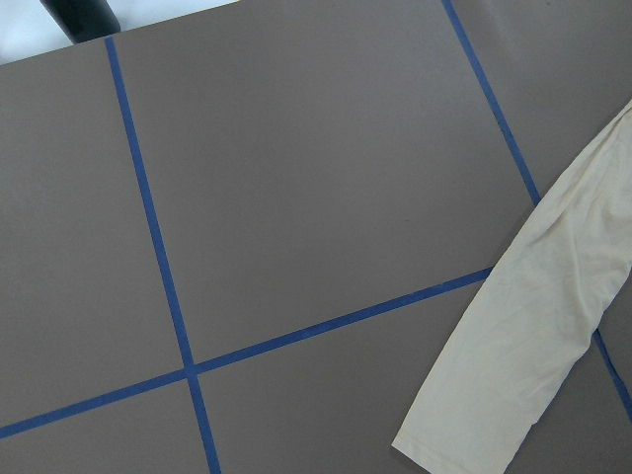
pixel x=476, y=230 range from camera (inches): 19
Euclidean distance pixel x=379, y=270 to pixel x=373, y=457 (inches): 7
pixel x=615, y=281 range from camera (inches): 19
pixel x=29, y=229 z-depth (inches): 19
